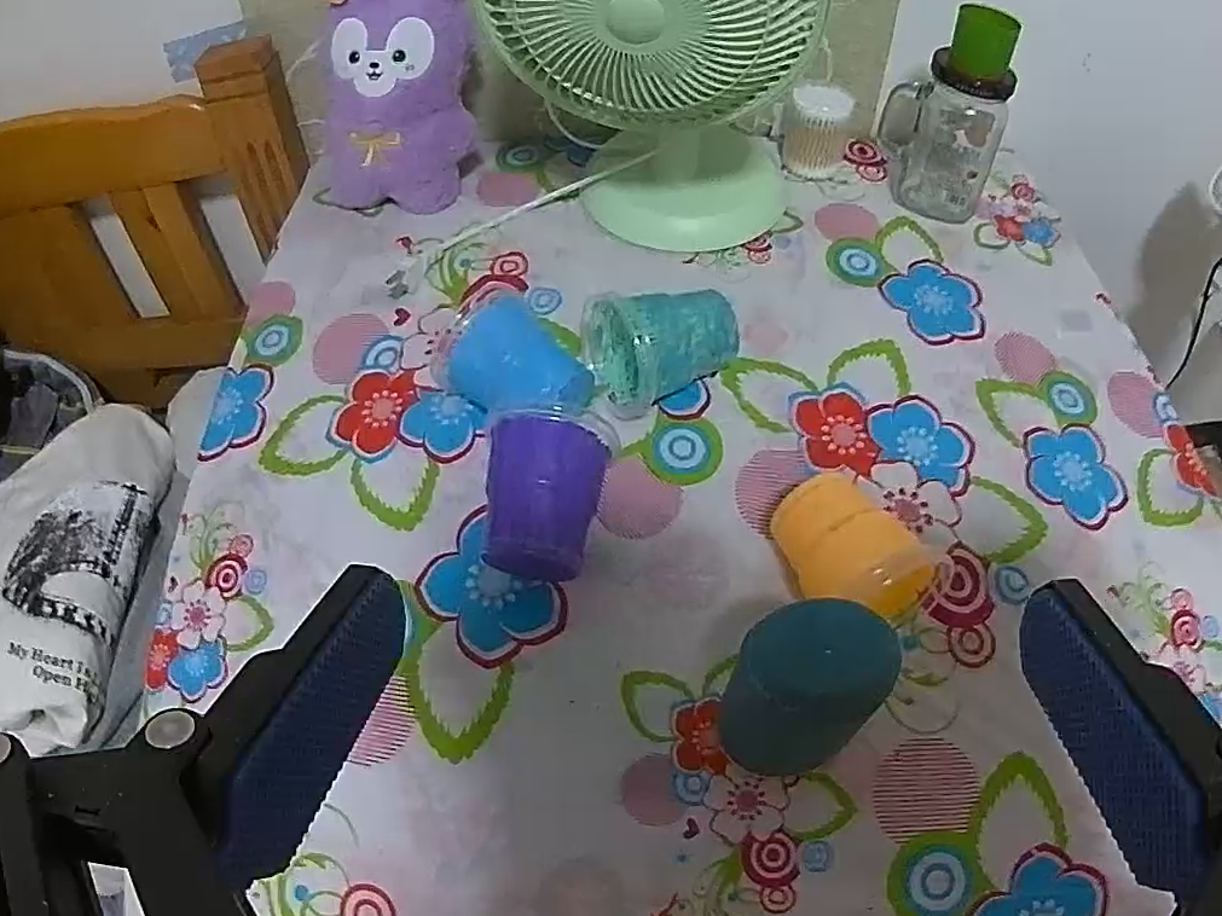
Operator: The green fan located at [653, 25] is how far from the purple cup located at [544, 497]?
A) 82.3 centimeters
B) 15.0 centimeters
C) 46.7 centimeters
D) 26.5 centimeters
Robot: D) 26.5 centimeters
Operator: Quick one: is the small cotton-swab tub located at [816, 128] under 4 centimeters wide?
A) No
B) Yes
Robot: A) No
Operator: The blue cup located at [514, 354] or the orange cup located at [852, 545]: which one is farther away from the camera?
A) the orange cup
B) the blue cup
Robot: B) the blue cup
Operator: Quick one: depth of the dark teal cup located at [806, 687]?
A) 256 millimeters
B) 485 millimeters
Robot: A) 256 millimeters
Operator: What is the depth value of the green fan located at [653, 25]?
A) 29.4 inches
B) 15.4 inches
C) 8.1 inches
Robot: B) 15.4 inches
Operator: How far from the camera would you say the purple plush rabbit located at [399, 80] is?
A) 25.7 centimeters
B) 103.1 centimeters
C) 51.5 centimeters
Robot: C) 51.5 centimeters
